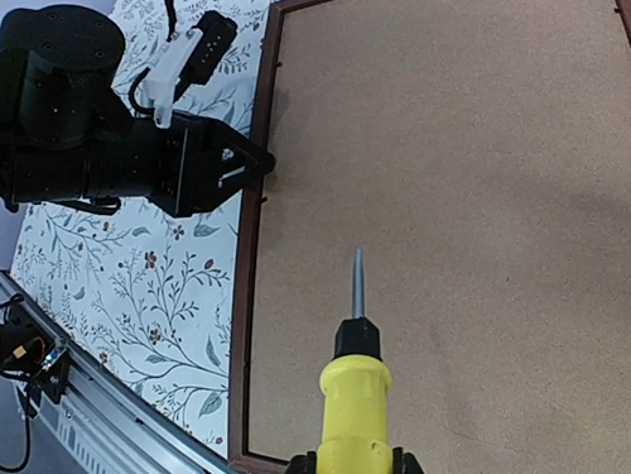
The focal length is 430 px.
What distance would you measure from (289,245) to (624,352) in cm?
25.2

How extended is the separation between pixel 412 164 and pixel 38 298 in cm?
52.9

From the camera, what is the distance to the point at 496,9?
0.989ft

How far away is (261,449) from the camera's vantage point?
311mm

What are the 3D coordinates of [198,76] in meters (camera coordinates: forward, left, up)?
(0.283, 0.083, 0.113)

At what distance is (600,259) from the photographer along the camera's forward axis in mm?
230

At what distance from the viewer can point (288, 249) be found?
33.5 cm

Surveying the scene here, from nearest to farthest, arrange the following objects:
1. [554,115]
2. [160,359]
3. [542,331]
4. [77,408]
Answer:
[542,331] < [554,115] < [160,359] < [77,408]

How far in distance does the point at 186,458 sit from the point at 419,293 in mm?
263

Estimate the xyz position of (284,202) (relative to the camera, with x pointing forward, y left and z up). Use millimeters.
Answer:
(346, 25, 27)

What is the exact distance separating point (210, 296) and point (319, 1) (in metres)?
0.298

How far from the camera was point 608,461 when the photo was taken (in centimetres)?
19.9

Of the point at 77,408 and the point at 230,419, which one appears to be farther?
the point at 77,408

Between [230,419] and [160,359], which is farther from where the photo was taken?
[160,359]

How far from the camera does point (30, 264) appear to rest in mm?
548

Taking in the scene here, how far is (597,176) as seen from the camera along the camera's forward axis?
239mm

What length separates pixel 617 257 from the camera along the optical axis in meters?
0.224

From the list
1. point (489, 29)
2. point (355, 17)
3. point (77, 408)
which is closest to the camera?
point (489, 29)

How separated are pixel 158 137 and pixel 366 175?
0.500 feet

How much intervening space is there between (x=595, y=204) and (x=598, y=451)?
0.160 meters

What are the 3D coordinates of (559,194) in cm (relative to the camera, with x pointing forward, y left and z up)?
(25.0, -15.9, 2.9)

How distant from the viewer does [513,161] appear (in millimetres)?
268

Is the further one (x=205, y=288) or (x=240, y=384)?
(x=205, y=288)
